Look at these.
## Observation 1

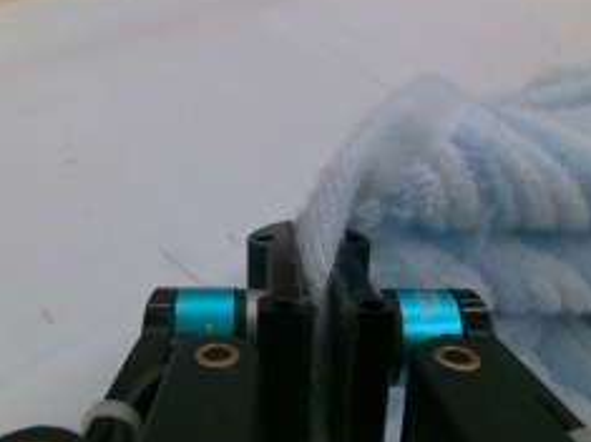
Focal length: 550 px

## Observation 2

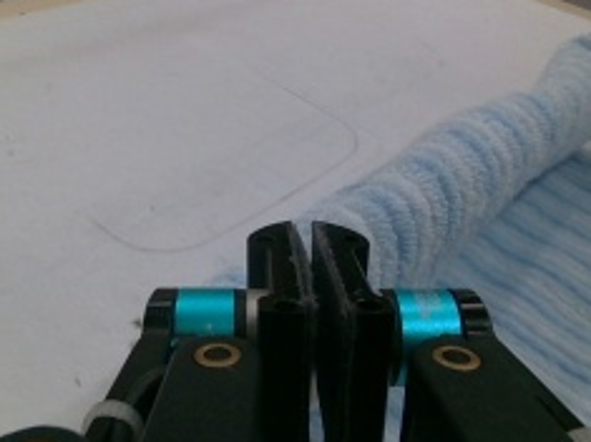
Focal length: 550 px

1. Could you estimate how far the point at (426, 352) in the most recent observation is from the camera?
7.2cm
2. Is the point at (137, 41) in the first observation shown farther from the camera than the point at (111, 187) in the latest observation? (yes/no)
yes
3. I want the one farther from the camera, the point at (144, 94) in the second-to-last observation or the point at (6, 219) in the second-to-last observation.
the point at (144, 94) in the second-to-last observation
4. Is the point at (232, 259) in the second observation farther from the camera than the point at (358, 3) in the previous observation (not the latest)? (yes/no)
no
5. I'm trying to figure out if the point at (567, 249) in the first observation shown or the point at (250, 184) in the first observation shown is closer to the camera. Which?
the point at (567, 249) in the first observation shown
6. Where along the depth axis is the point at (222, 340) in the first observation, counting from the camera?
7.3cm
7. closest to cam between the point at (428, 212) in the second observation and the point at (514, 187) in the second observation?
the point at (428, 212) in the second observation
